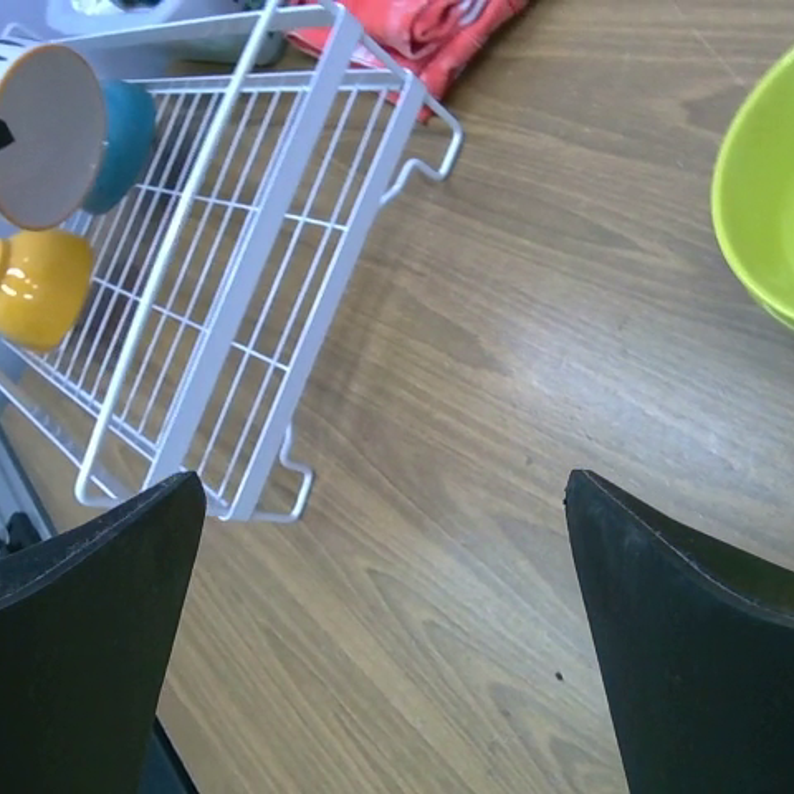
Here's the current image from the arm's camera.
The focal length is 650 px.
The sideways direction that takes the gripper toward the red cloth seen at (x=430, y=37) is right.
As viewed by the camera, the gripper fingers sit, relative to the white bowl seen at (x=37, y=86), on the right.
